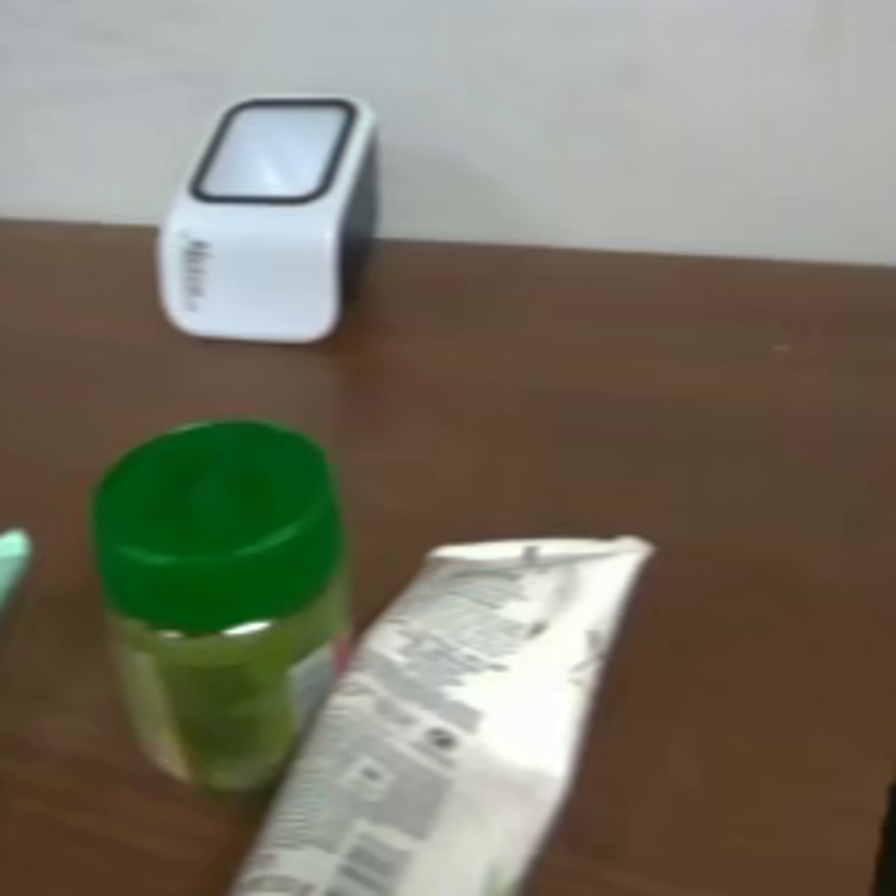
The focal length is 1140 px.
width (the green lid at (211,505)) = 6.1 cm
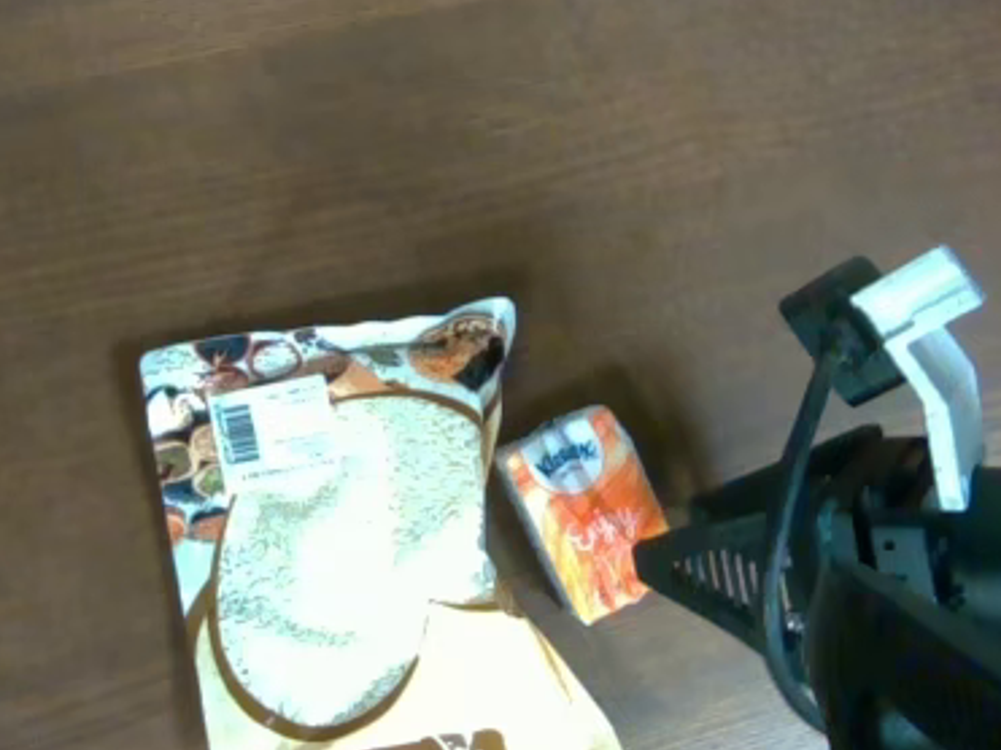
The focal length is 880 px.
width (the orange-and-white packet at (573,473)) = 5.2 cm
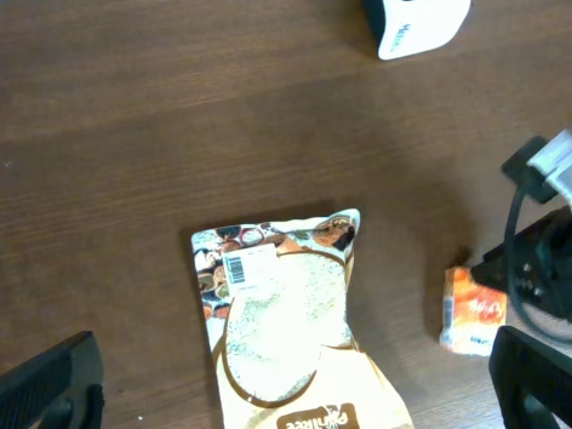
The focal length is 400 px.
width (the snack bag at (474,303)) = 5.3 cm
